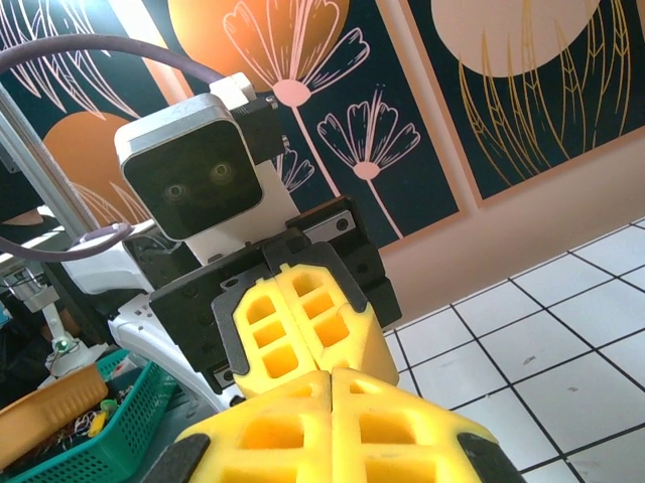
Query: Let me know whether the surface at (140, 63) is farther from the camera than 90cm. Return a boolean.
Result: false
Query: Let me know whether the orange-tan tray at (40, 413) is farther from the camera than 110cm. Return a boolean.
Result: false
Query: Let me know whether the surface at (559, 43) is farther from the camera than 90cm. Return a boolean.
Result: false
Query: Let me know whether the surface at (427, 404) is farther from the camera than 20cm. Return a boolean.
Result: false
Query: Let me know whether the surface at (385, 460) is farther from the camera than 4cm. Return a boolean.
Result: true
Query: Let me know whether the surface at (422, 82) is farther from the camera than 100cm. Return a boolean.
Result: false
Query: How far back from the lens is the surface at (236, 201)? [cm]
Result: 16.2cm
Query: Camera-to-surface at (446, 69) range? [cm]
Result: 61.5cm
